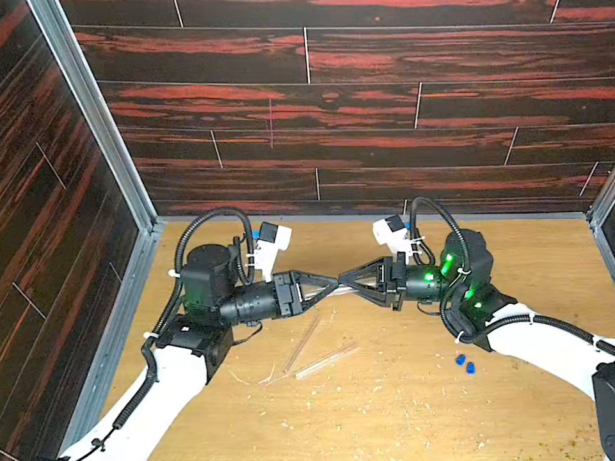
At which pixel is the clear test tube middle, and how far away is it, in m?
(313, 327), 1.010 m
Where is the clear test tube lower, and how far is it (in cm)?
(350, 350), 97.8 cm
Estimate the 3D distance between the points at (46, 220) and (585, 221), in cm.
122.5
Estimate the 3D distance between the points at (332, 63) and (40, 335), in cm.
73.7
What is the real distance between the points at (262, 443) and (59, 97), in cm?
76.7
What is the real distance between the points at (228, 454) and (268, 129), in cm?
66.5
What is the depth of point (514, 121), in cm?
101.9
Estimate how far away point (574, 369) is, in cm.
52.8
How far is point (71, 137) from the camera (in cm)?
94.5
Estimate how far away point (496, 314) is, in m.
0.646
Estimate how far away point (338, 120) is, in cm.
101.0
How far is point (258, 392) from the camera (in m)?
0.929
